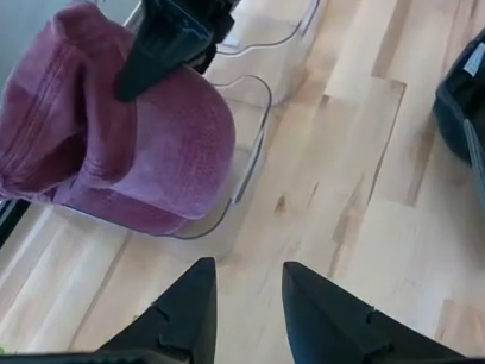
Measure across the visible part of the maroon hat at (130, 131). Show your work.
Actual size ≈ 17.7 cm
Edges: (5, 89), (231, 165)
Size in the image = √((231 - 5)² + (165 - 89)²) = 238 px
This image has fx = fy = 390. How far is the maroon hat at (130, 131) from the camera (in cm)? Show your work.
Depth = focal length × actual size / size in the image = 390 × 17.7 / 238 = 29.0 cm
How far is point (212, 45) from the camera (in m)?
0.337
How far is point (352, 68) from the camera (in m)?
0.470
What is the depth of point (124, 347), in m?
0.060
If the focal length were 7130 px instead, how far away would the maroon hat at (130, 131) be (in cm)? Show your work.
Depth = focal length × actual size / size in the image = 7130 × 17.7 / 238 = 530.3 cm
